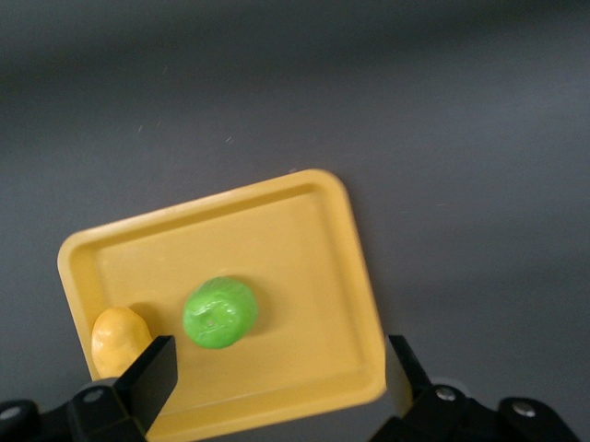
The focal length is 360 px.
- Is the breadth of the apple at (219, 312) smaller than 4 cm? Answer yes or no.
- no
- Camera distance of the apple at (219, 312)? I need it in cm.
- Looks like 35.1 cm.
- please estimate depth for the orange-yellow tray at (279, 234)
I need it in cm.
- Looks like 41.0 cm.
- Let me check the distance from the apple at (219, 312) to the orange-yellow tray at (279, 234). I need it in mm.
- It comes to 111 mm.
